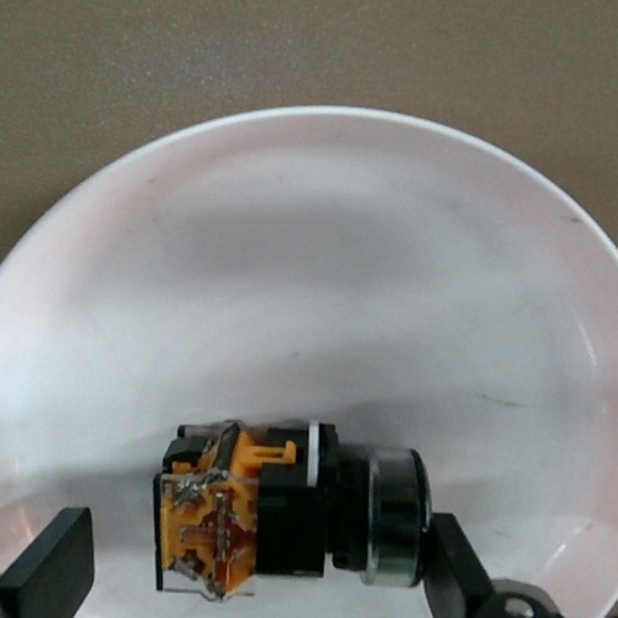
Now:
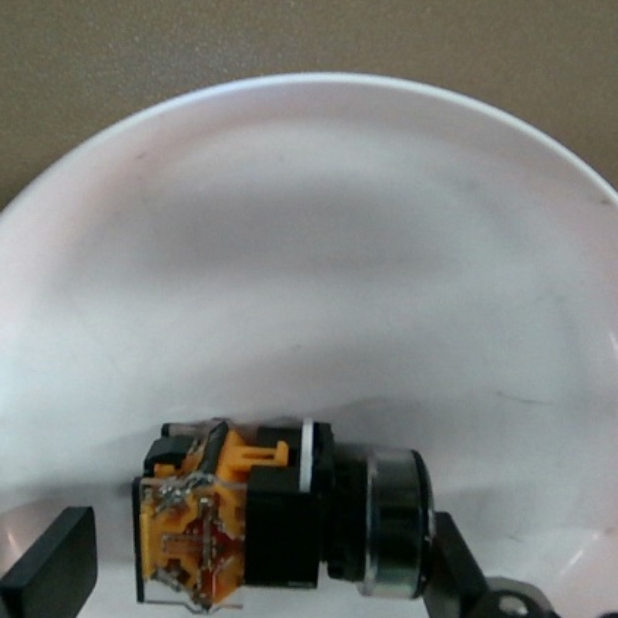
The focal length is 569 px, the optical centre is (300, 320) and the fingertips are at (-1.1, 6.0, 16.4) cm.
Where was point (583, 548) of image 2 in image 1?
[566, 542]
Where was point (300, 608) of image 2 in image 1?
[307, 596]
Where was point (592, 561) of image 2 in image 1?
[574, 554]
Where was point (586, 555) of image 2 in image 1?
[569, 549]
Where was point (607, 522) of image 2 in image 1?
[587, 517]
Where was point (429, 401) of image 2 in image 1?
[422, 403]
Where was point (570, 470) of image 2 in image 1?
[552, 468]
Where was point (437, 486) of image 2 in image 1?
[433, 482]
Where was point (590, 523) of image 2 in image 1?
[572, 518]
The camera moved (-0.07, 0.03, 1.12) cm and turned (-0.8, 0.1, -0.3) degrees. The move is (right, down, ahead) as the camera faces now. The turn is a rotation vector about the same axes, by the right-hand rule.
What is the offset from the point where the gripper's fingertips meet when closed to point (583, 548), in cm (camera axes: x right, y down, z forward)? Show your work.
Same point in image 1: (566, 542)
Lens distortion: small
With the camera's turn undone = (566, 542) rotated by (0.8, -0.1, 0.3) degrees = (562, 534)
Disparity in x = 562 - 583 = -21 px
Pixels from centre = 562 - 300 = 262 px
Depth = (focal length · move right - pixels from centre · move ahead) / disparity = (569 · (-0.07) - 262 · 1.12) / (-21) = (-39.83 - 293.44) / (-21) = -333.27 / (-21) = 15.9 cm
Right of the camera ≈ 8.0 cm
Down from the camera ≈ 6.5 cm
From the fingertips = (right, down, depth) - fingertips = (8.0, 6.5, 15.9) - (-1.1, 6.0, 16.4) = (9.1, 0.5, -0.5) cm
Between the fingers? no
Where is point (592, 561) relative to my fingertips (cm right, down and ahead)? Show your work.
Same point in image 1: (574, 554)
Lens distortion: small
With the camera's turn undone = (574, 554) rotated by (0.8, -0.1, 0.3) degrees = (570, 546)
Disparity in x = 570 - 592 = -22 px
Pixels from centre = 570 - 300 = 270 px
Depth = (focal length · move right - pixels from centre · move ahead) / disparity = (569 · (-0.07) - 270 · 1.12) / (-22) = (-39.83 - 302.4) / (-22) = -342.23 / (-22) = 15.6 cm
Right of the camera = (x - centre x) · depth / focal length = (592 - 300) · 15.6 / 569 = 8.0 cm
Down from the camera = (y - centre y) · depth / focal length = (561 - 320) · 15.6 / 569 = 6.6 cm
From the fingertips = (right, down, depth) - fingertips = (8.0, 6.6, 15.6) - (-1.1, 6.0, 16.4) = (9.1, 0.6, -0.8) cm
Between the fingers? no
